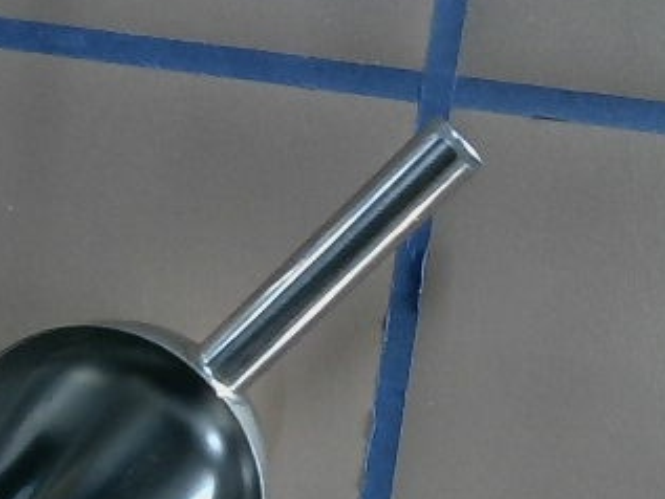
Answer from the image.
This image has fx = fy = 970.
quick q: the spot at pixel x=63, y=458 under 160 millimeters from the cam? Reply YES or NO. NO
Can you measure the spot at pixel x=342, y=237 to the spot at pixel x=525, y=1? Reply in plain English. ~108 millimeters
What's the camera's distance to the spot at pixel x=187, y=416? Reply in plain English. Looks like 286 millimeters.
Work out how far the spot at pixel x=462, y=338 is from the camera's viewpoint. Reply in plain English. About 315 millimeters.
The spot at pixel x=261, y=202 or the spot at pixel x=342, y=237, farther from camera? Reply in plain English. I think the spot at pixel x=261, y=202.
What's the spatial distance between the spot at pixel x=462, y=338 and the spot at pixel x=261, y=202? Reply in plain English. About 79 millimeters.
